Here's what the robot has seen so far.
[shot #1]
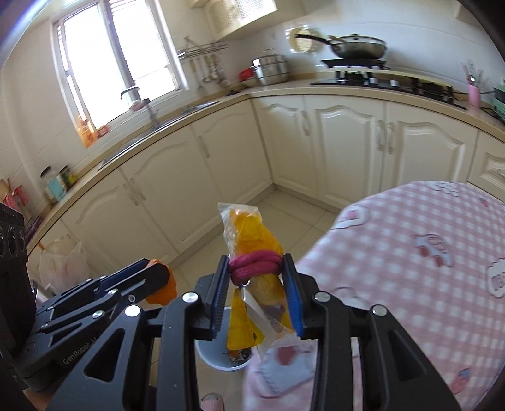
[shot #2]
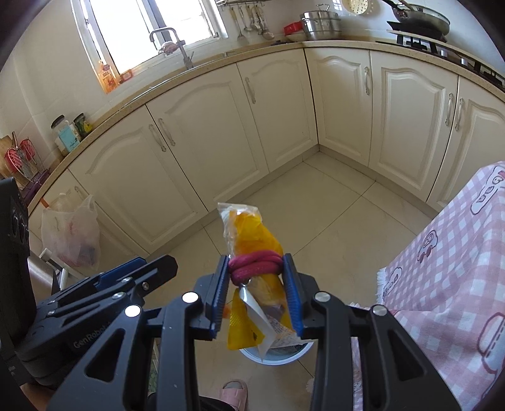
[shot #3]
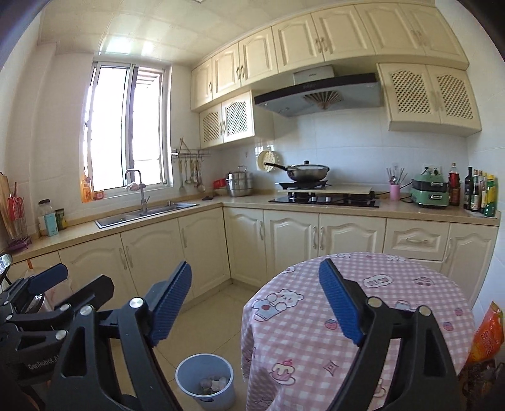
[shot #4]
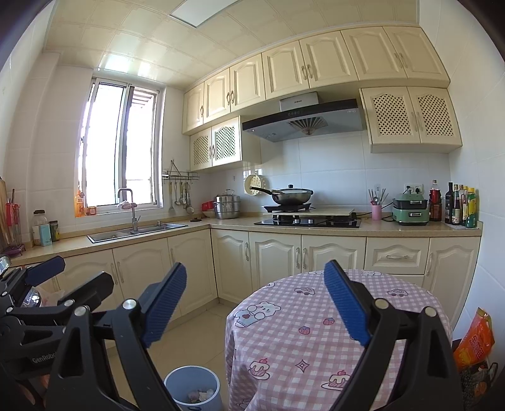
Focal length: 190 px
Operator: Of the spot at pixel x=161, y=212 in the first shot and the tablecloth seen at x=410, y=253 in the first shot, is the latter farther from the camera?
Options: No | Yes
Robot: No
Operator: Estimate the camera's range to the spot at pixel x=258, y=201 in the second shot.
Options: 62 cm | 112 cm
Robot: 112 cm
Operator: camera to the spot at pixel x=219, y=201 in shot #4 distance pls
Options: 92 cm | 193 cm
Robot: 193 cm
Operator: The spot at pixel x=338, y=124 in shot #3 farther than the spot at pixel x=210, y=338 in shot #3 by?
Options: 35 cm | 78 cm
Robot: 35 cm
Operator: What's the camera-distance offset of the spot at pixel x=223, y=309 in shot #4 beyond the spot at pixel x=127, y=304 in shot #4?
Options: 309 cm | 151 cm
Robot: 151 cm
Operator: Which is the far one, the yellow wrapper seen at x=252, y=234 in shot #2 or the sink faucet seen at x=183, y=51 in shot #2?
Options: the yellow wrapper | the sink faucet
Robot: the sink faucet
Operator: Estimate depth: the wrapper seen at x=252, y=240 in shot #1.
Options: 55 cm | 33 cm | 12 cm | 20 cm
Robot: 12 cm
